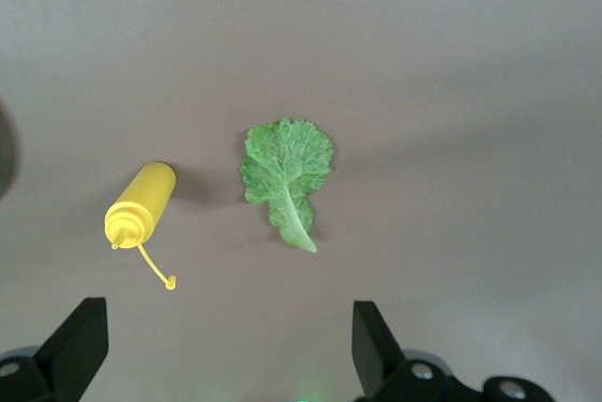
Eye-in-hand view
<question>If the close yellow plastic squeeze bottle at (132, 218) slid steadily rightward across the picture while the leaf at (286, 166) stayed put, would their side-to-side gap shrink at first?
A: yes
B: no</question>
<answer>A: yes</answer>
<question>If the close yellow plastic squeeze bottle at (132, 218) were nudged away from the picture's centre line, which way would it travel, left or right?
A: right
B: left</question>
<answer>B: left</answer>
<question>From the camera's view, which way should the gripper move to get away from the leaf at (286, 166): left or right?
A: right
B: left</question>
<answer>B: left</answer>
